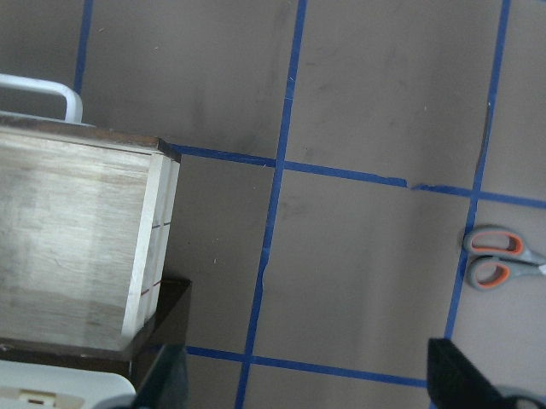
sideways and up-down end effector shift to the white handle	Left: 22.1 centimetres, then up: 13.9 centimetres.
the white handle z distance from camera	30.8 centimetres.
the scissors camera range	47.7 centimetres.
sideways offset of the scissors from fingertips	Right: 26.8 centimetres.
